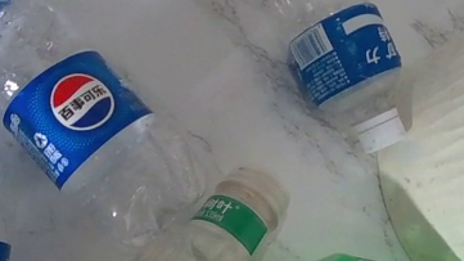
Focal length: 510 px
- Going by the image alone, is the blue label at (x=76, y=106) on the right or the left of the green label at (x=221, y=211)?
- left
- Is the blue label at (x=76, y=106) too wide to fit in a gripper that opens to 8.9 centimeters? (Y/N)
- N
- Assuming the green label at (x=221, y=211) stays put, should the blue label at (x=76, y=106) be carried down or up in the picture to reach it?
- down
